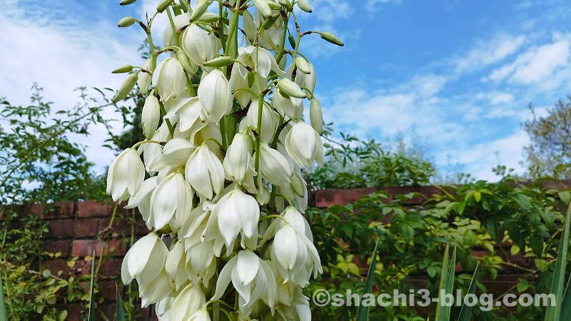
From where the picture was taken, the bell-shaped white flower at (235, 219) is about 24.2in away.
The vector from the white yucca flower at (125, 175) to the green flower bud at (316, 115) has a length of 7.0in.
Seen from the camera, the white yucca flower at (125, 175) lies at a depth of 26.8in.
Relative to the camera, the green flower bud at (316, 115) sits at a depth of 27.9in.
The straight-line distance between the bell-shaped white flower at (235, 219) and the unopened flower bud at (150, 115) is 5.5in.
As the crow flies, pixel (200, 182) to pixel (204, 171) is 0.4in.
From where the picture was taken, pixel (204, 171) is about 24.9in away.
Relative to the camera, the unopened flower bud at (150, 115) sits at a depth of 27.2in.
